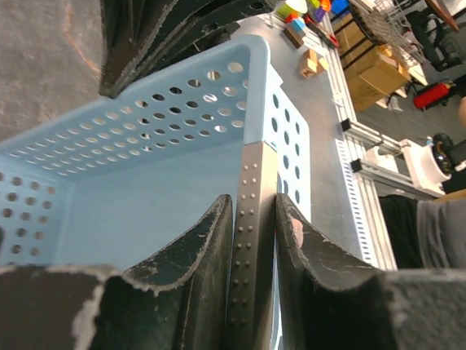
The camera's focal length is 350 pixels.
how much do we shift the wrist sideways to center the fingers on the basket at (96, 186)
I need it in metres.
Looks like 0.140m left.
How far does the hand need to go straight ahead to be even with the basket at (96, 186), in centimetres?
Estimated 9.8cm.
